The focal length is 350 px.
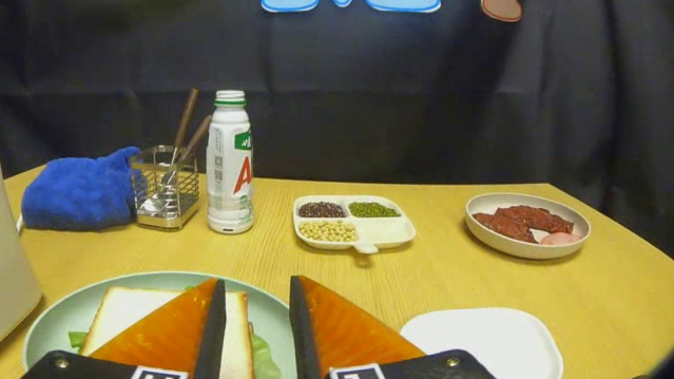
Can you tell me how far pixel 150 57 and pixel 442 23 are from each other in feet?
2.043

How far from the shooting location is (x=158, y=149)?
45.9cm

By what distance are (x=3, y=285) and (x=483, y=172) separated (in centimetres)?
82.9

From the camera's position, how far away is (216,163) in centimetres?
41.0

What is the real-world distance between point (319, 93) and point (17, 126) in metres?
0.822

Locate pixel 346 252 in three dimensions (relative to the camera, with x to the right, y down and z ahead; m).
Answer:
(0.014, 0.089, 0.420)

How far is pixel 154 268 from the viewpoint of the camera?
0.335m

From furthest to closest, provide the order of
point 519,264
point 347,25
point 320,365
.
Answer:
1. point 347,25
2. point 519,264
3. point 320,365

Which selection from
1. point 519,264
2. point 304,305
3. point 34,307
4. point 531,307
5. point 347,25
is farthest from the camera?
point 347,25

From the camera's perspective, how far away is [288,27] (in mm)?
598

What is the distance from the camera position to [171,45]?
59.3 cm

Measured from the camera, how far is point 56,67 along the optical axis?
577 mm

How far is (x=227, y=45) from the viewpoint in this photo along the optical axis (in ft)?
1.978

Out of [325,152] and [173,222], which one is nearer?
[173,222]

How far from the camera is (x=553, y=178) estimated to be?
756 millimetres

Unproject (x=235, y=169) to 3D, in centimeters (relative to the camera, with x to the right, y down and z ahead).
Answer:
(-12.5, -2.8, 41.7)

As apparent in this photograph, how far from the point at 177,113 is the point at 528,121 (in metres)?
0.787

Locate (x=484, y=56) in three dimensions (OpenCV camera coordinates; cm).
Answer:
(33.3, -30.6, 64.5)

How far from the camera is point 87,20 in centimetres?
54.7

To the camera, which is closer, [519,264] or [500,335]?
[500,335]

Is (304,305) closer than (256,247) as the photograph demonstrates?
Yes

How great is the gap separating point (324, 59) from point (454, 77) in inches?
10.80

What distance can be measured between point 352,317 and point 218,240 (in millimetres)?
345
